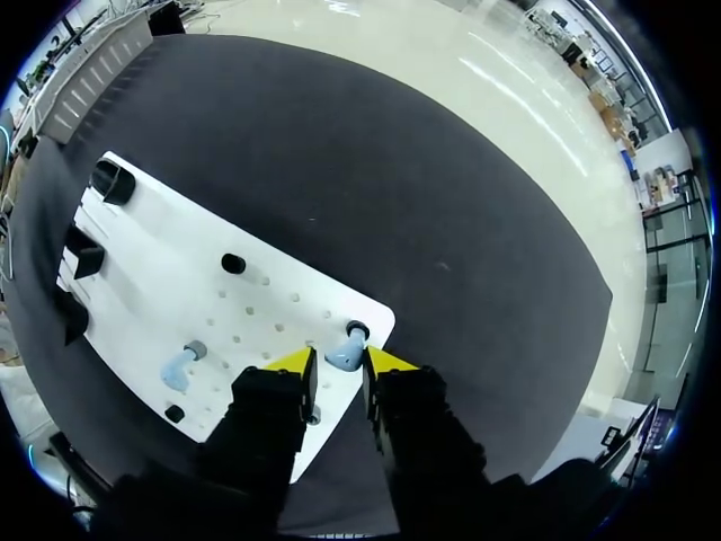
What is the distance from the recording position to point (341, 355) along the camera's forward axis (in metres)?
0.10

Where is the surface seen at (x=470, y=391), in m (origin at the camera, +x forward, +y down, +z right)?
(0.148, 0.100, 0.095)

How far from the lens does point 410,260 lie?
0.493 feet

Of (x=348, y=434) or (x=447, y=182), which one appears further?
(x=447, y=182)

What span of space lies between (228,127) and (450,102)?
0.652 feet

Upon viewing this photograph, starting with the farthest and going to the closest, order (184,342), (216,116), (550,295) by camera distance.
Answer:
1. (550,295)
2. (216,116)
3. (184,342)

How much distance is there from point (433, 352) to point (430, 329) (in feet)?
0.05

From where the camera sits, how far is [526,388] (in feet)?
0.52

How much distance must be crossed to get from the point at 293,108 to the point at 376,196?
9.6 centimetres

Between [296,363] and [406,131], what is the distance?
17.4 cm

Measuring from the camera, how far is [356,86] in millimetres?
161

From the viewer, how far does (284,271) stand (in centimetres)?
13.5

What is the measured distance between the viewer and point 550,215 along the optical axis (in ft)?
0.59

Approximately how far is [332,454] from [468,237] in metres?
0.19

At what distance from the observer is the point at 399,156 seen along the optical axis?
0.16 meters

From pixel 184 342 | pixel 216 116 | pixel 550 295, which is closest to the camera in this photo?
pixel 184 342

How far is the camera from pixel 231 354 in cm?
12.6

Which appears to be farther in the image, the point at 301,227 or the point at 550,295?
the point at 550,295

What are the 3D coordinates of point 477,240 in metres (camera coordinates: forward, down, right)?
(0.160, -0.017, 0.097)

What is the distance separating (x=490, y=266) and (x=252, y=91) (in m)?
0.24

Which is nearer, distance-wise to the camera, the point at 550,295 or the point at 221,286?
the point at 221,286

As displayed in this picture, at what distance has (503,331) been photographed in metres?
0.16

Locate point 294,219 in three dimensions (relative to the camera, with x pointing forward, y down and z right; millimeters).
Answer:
(143, -27, -33)
